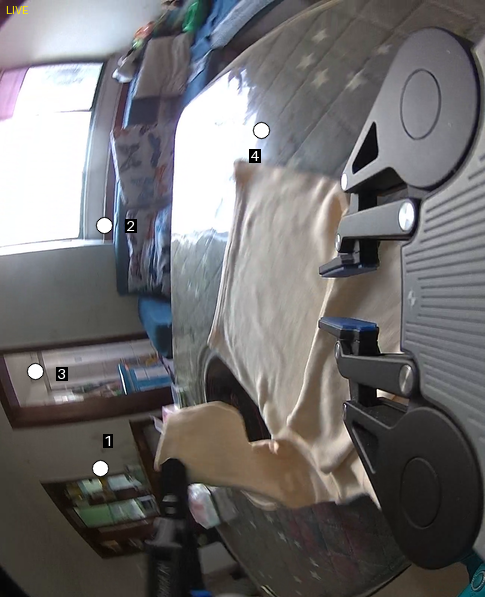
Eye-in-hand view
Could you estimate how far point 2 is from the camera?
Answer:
214 centimeters
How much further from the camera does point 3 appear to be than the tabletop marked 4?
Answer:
286 centimeters
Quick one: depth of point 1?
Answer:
219 centimeters
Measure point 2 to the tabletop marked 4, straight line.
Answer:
234 centimeters
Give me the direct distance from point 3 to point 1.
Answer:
213 centimeters
